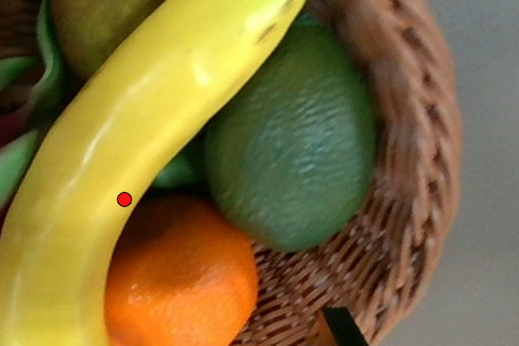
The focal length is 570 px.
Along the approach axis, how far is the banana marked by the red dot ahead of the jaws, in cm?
3.3 cm
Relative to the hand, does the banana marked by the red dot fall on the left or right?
left
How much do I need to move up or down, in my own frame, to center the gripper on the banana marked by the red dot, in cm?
up by 2.7 cm
